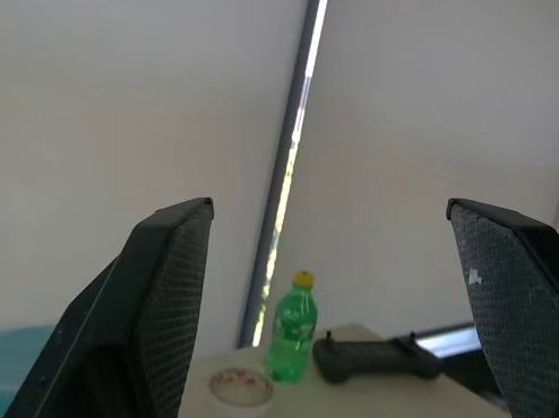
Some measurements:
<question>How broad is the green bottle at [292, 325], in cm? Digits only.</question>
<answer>6.2</answer>
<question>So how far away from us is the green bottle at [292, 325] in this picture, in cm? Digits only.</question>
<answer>63.1</answer>
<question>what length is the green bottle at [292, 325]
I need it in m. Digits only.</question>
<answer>0.160</answer>
